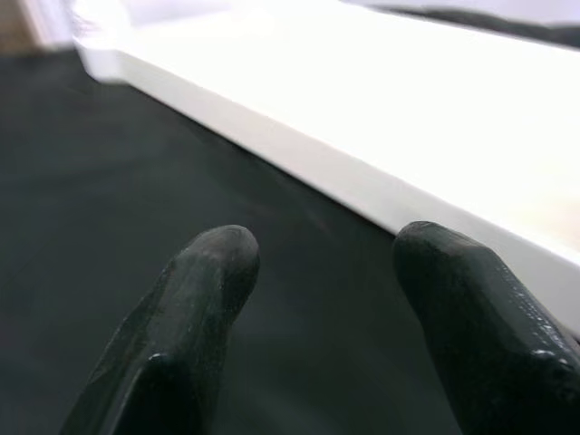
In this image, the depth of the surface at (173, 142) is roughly 11.0 in.
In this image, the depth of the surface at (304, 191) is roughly 9.2 in.
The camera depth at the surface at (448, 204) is 6.1 in.
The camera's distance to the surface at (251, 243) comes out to 3.8 in.
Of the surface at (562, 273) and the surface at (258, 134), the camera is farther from the surface at (258, 134).
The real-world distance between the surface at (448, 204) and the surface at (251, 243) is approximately 3.8 in.
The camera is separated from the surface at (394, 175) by 6.9 in.
